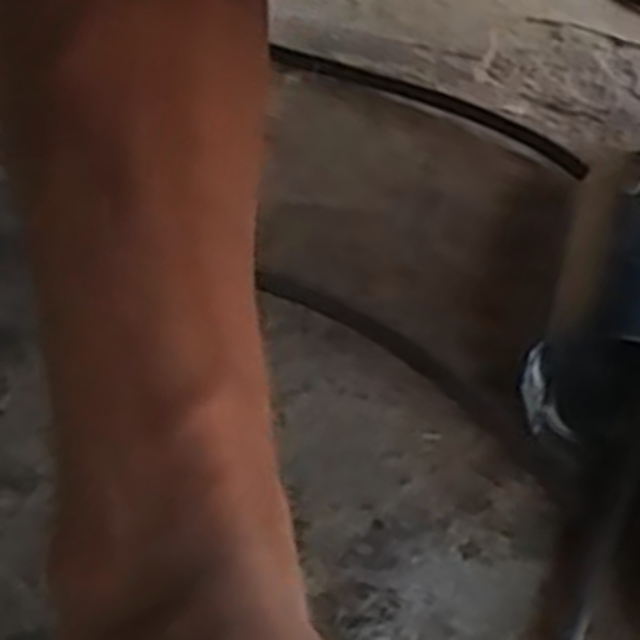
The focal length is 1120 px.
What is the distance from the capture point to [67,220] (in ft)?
0.891

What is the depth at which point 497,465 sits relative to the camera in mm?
357

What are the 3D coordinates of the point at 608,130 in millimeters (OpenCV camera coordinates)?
(130, -85, 501)

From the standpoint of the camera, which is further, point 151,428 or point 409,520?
point 409,520

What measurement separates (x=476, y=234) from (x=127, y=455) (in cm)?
22.9

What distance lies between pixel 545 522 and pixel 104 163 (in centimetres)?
17.1

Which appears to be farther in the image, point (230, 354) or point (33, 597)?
point (33, 597)

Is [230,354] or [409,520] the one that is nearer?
[230,354]

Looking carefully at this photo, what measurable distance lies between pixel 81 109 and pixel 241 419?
0.084 m

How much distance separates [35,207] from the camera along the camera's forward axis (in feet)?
0.908

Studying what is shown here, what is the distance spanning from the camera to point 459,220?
0.450 m

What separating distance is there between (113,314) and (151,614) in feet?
0.227

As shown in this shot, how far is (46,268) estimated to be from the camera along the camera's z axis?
0.895ft

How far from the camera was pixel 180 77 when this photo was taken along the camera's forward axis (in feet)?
0.909

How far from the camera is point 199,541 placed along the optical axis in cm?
24.3

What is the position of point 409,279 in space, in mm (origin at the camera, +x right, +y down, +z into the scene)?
(34, -15, 423)

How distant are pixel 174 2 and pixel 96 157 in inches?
1.77

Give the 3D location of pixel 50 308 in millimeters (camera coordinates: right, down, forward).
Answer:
(-64, -3, 272)

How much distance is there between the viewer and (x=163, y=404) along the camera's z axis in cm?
25.2

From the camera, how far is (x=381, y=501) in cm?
34.5

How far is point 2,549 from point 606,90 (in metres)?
0.352
